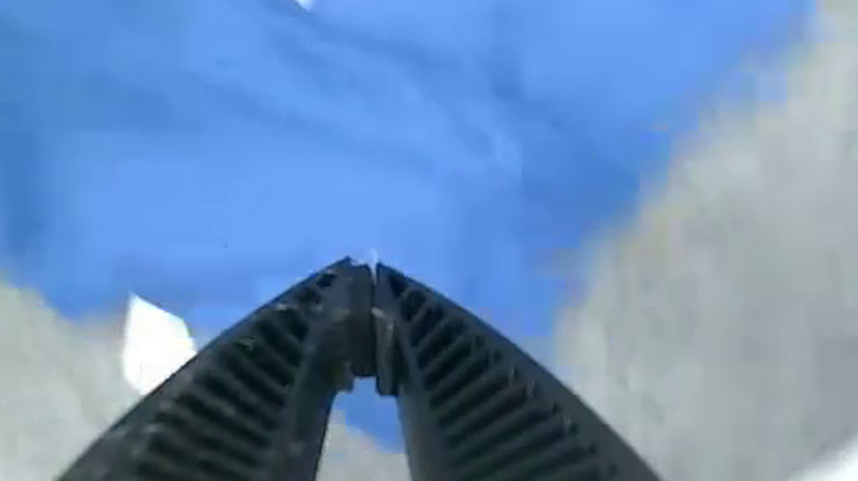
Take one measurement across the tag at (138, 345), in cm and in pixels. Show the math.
Real size ≈ 2.1 cm
Endpoints: (119, 362), (174, 315)
Apparent size = √((174 − 119)² + (362 − 315)²) = 72 px
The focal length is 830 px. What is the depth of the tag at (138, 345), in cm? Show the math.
Distance = focal length × real size / apparent size = 830 × 2.1 / 72 = 24.2 cm
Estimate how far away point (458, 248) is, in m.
0.218
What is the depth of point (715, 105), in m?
0.208
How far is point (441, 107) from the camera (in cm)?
20.5
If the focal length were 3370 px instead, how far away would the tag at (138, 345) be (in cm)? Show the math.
Distance = focal length × real size / apparent size = 3370 × 2.1 / 72 = 98.3 cm
